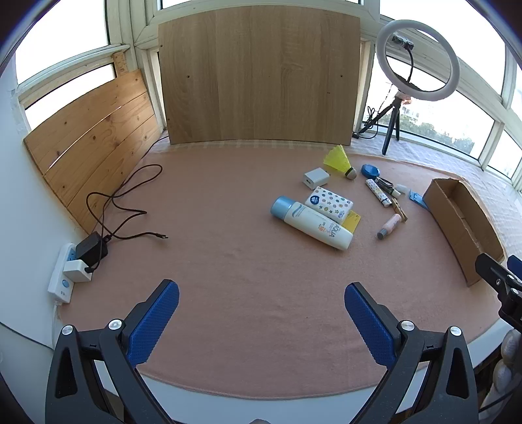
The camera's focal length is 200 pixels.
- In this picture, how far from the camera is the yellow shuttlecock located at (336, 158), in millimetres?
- 416 millimetres
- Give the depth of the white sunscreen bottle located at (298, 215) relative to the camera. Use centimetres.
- 32.5 centimetres
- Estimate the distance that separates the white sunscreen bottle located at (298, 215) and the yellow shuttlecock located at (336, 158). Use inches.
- 7.7 inches
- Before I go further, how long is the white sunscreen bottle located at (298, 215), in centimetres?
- 14.3 centimetres
